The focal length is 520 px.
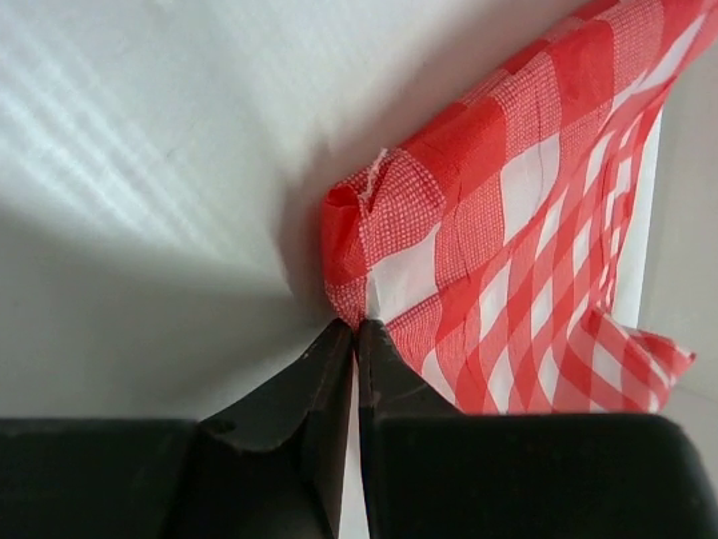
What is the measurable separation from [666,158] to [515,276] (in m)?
0.33

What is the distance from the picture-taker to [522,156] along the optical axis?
0.17 meters

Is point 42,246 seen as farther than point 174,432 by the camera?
Yes

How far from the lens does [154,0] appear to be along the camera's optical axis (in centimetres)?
8.9

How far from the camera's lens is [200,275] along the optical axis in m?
0.11

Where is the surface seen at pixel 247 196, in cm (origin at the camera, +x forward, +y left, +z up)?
(11.7, 2.5, 1.6)

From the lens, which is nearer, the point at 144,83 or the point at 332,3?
the point at 144,83

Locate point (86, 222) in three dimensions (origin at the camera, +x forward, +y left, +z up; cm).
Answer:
(9.2, 4.7, 0.8)

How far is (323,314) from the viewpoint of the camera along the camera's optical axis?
0.495ft

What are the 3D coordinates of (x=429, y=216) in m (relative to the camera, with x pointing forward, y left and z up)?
(0.142, -0.019, 0.014)

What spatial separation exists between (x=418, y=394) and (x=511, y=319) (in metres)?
0.17

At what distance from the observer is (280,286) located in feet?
0.44

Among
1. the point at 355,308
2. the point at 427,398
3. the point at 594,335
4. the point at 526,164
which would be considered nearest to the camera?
the point at 427,398

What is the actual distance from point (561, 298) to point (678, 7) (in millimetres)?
154

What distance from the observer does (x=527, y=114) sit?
6.53 inches

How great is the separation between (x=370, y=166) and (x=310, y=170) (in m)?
0.02

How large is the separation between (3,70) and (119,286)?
0.132 feet

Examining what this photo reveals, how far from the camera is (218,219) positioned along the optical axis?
113 mm

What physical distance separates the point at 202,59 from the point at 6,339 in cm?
6.0

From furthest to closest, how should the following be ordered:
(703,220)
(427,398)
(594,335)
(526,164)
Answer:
(703,220) > (594,335) > (526,164) > (427,398)

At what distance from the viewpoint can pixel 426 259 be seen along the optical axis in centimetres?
15.5

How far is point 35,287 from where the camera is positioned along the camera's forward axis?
0.09 meters

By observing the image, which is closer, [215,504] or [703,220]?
[215,504]
